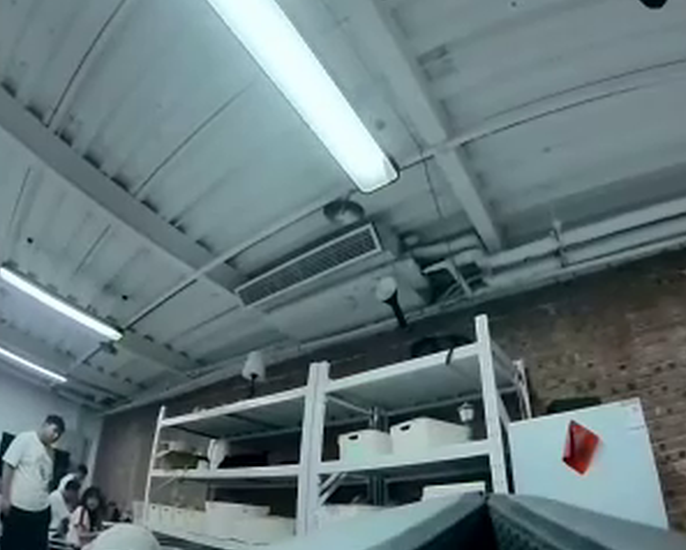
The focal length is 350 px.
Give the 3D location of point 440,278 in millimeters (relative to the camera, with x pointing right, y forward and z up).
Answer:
(647, 2320, -17)

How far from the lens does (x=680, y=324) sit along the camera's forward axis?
1285 millimetres

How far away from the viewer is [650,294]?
1.492 meters

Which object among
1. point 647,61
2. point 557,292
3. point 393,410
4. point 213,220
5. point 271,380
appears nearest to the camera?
point 647,61

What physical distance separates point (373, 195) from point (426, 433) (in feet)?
4.642

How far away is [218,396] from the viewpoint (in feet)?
12.497

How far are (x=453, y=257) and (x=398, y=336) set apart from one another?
83.1cm

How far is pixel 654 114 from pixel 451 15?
1.198 meters

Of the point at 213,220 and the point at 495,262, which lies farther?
the point at 213,220

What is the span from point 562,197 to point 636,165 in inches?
20.11

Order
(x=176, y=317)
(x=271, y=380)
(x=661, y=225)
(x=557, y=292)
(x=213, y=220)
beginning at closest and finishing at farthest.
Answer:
(x=661, y=225) < (x=557, y=292) < (x=213, y=220) < (x=271, y=380) < (x=176, y=317)

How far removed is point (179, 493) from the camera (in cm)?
311.8

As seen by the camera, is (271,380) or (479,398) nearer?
(479,398)

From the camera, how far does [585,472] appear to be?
86.9 cm

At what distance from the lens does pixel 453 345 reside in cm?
151.1

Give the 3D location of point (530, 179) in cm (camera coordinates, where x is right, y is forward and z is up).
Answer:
(106.5, 184.4, 60.9)

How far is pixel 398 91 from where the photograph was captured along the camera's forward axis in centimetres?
141.2

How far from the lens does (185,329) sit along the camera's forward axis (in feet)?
12.710

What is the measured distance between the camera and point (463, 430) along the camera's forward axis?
4.827 ft

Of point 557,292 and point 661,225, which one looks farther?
point 557,292

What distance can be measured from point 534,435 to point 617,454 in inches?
12.61

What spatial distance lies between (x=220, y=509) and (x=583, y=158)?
2.998 m

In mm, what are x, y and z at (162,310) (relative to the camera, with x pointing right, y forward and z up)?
(-1827, 3613, -319)
